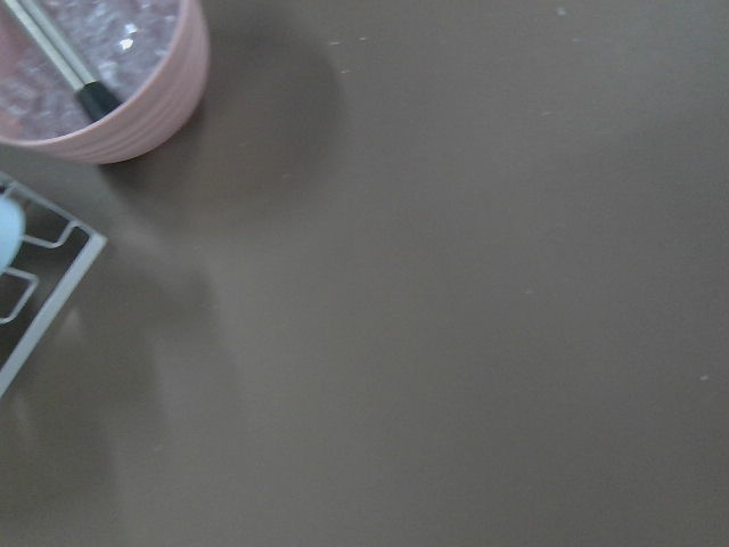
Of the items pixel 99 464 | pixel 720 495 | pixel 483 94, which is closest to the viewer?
pixel 720 495

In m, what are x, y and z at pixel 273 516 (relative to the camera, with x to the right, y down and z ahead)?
(-0.066, 0.175, 0.386)

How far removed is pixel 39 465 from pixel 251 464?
16.6 centimetres

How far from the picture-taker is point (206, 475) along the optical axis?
396 mm

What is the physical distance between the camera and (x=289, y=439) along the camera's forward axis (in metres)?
0.40

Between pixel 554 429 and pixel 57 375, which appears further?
pixel 57 375

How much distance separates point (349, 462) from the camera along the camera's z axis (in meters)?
0.39

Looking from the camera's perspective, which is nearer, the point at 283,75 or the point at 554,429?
the point at 554,429

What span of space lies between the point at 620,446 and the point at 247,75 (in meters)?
0.42

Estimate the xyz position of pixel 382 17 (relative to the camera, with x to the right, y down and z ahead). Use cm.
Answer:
(1.5, -22.9, 46.8)

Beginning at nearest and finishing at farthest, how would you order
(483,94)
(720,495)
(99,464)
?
(720,495) < (99,464) < (483,94)

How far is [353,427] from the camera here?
396 millimetres

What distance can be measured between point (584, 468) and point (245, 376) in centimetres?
25.8

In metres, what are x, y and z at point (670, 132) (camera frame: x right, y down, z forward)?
(0.247, -0.116, 0.427)

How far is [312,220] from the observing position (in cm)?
43.3

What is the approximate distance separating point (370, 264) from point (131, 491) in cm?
24.9

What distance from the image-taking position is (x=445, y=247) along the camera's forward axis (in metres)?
0.42

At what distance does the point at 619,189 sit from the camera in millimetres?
420

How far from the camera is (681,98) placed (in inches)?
17.04

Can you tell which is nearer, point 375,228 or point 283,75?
point 375,228

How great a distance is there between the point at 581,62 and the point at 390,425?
0.34 m

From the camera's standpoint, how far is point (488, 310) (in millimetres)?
407

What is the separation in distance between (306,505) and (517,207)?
27.8 centimetres
